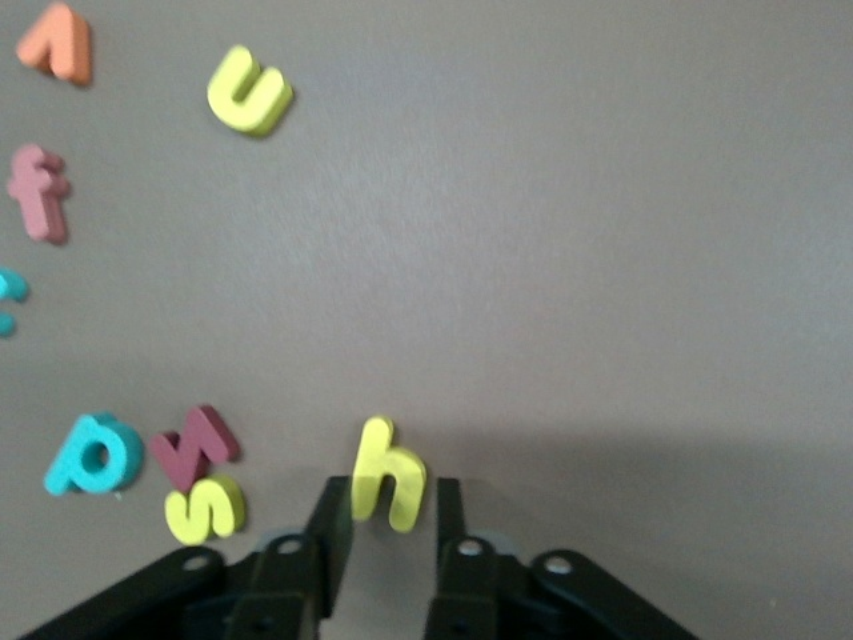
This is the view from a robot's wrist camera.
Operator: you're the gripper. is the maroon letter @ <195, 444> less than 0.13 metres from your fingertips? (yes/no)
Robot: yes
